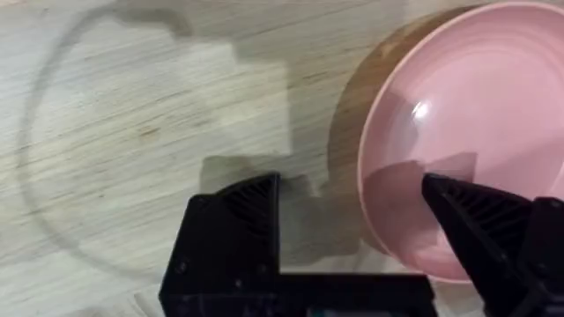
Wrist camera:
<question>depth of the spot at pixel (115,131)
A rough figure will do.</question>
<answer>Around 0.19 meters.</answer>
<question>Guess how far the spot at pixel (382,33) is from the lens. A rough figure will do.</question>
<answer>It's roughly 0.19 meters from the lens.</answer>
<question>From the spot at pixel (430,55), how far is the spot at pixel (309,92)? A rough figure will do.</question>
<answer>I get 0.07 meters.</answer>
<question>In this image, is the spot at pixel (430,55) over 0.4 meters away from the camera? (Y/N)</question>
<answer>N</answer>
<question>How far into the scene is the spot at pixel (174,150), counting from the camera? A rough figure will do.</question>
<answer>About 0.20 meters from the camera.</answer>
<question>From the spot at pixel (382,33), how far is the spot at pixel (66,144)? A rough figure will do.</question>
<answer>About 0.20 meters apart.</answer>
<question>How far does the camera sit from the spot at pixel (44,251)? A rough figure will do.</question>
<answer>Estimated at 0.20 meters.</answer>
